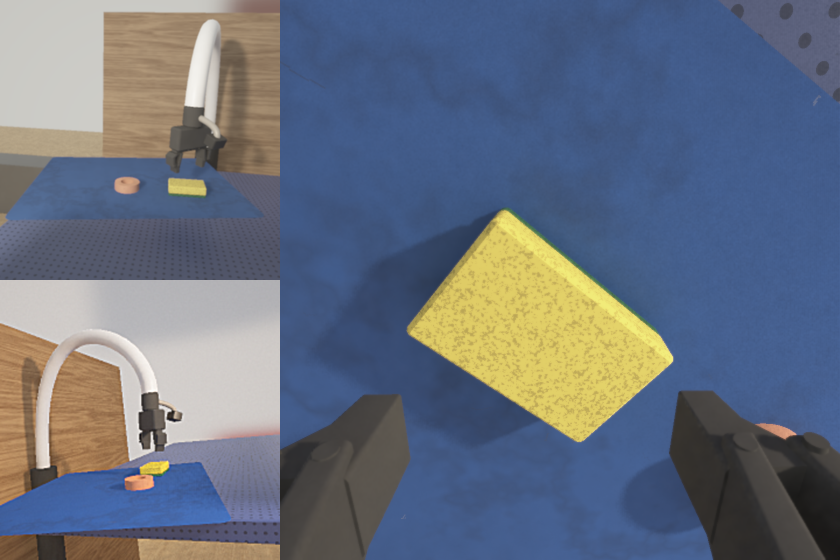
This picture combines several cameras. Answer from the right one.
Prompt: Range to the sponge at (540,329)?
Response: 5 inches or so.

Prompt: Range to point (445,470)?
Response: 7 inches or so.

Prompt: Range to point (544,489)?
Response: 7 inches or so.

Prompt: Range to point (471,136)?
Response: 5 inches or so.

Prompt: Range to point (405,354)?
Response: 6 inches or so.

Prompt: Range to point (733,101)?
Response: 5 inches or so.

